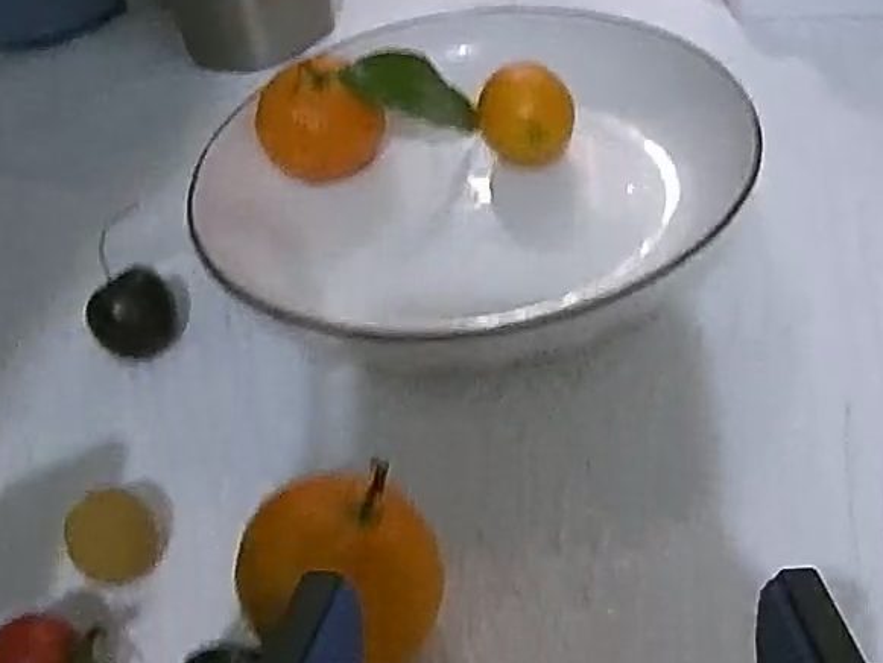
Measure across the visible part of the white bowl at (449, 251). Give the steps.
Physical size ≈ 17.0 cm
Opposite edges: (196, 246), (758, 128)
Apparent size = √((758 − 196)² + (246 − 128)²) = 574 px
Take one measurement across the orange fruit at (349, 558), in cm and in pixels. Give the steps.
Physical size ≈ 4.1 cm
Opposite edges: (249, 521), (441, 592)
Apparent size = √((441 − 249)² + (592 − 521)²) = 205 px
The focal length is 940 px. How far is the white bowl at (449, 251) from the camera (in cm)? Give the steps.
Depth = focal length × physical size ÷ apparent size = 940 × 17.0 ÷ 574 = 27.8 cm
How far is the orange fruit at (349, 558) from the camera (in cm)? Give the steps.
Depth = focal length × physical size ÷ apparent size = 940 × 4.1 ÷ 205 = 18.8 cm
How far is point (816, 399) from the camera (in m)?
0.235
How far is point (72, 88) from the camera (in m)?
0.392
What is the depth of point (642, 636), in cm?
19.4
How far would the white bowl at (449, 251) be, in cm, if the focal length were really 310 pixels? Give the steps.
Depth = focal length × physical size ÷ apparent size = 310 × 17.0 ÷ 574 = 9.2 cm
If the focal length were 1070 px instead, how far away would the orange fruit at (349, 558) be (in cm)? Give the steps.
Depth = focal length × physical size ÷ apparent size = 1070 × 4.1 ÷ 205 = 21.4 cm
